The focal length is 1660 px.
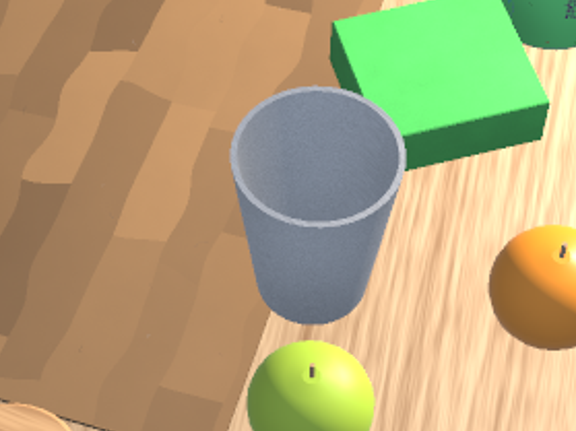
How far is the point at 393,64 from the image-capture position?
0.891 m

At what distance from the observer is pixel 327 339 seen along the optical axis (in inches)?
33.01

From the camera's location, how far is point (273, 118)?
793mm

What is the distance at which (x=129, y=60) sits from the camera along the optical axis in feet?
3.066

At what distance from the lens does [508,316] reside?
80.9 centimetres
